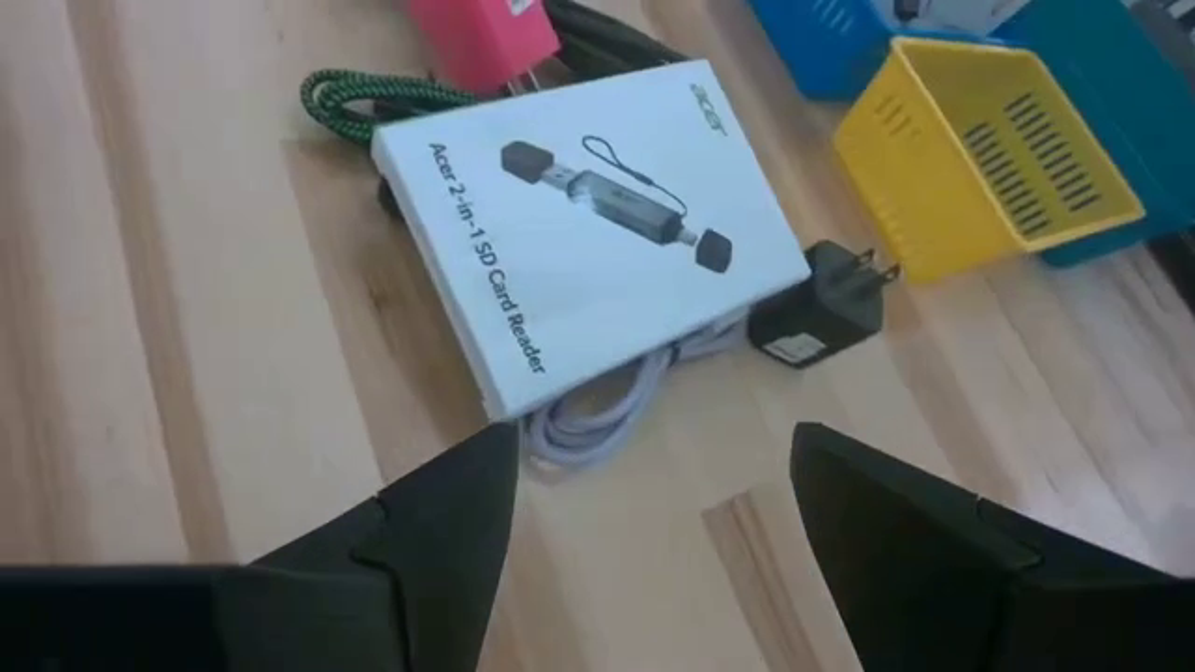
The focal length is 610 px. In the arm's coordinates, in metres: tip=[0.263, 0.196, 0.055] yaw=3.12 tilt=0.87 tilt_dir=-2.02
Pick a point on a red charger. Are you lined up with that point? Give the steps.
Red charger: pixel (492, 36)
Where the gripper would land if it went straight down: (517, 503)
Error right in the picture ≈ -0.026 m
Error up in the picture ≈ 0.141 m
Picture right, in the arm's axes = (cos(yaw), sin(yaw)) = (cos(3.12), sin(3.12)) = (-1.000, 0.022)
Picture up, in the arm's axes = (-sin(yaw), cos(yaw)) = (-0.022, -1.000)
Move = error right * picture right + error up * picture up = -0.026 * (-1.000, 0.022) + 0.141 * (-0.022, -1.000) = (0.023, -0.142) m
Target = tip + move = (0.263, 0.196) + (0.023, -0.142) = (0.286, 0.054) m
Length of the move = sqrt(0.023^2 + (-0.142)^2) = 0.144 m
Lined up (within 0.02 m)? 0.144 >= 0.02, so no
